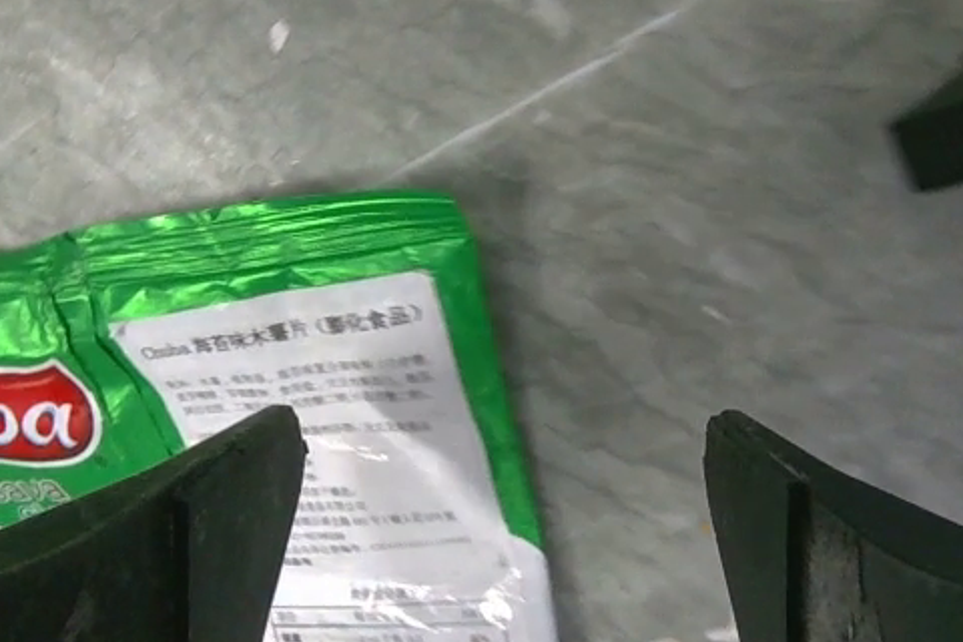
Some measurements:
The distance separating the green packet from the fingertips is 107 mm.
